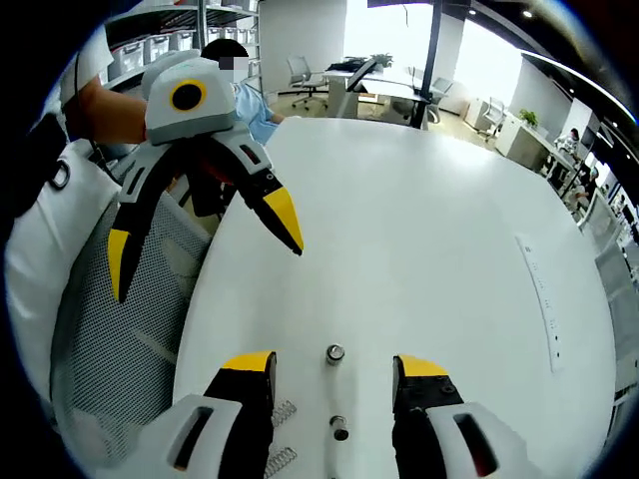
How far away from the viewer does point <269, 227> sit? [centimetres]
16 centimetres.
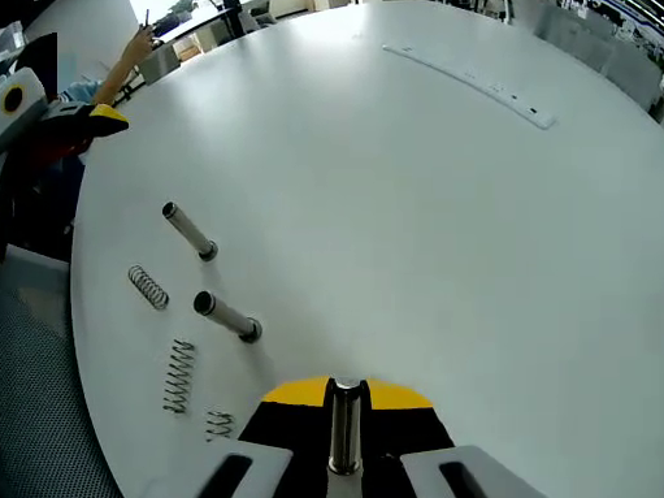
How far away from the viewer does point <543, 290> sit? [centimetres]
15 centimetres.
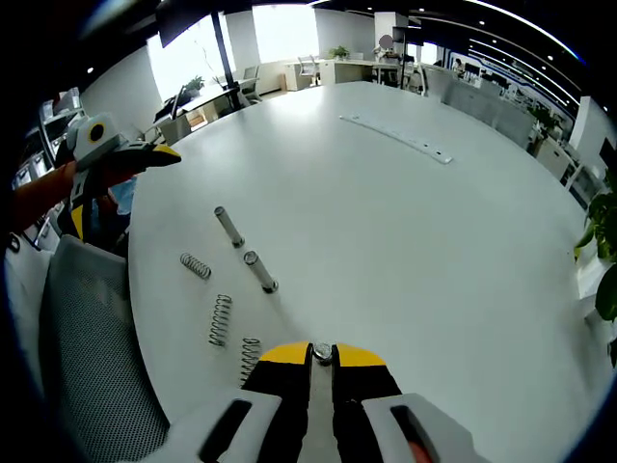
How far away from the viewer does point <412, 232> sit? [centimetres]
23 centimetres.
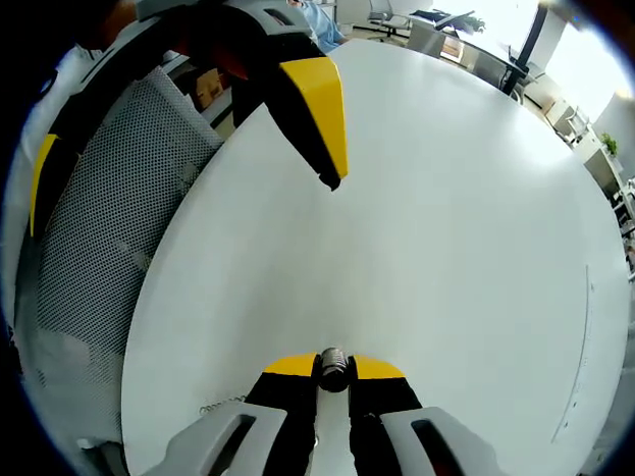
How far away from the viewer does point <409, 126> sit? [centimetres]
22 centimetres.
